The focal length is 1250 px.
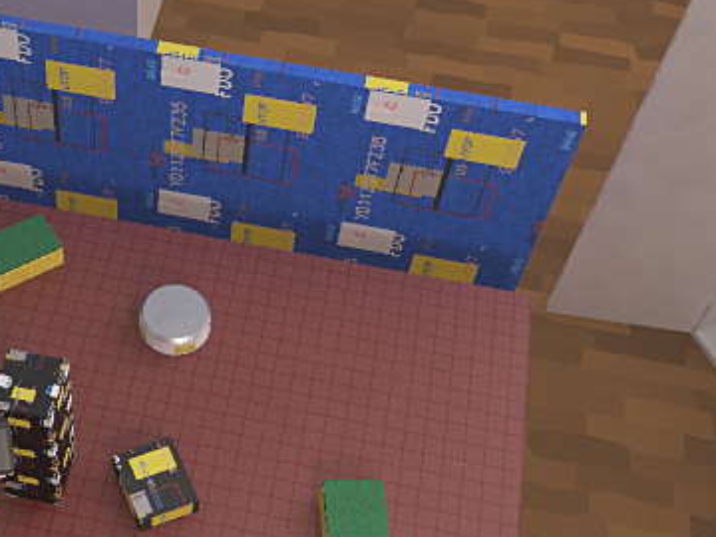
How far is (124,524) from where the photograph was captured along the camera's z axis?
4.408 ft

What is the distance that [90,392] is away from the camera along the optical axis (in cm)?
143.2

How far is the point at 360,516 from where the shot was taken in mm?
1349

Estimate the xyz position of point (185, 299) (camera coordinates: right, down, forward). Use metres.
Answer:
(-0.206, 0.037, 1.487)

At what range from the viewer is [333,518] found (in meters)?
1.343

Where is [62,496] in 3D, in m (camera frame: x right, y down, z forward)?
(-0.324, 0.252, 1.348)

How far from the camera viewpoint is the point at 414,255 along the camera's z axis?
176.2 centimetres

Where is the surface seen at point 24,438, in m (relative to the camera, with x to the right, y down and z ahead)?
(-0.334, 0.172, 1.227)

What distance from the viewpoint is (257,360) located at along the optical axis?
1.492 metres

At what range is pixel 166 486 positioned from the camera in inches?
53.04

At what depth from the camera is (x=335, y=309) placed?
155.3 cm

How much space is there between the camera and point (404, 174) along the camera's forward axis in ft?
5.348
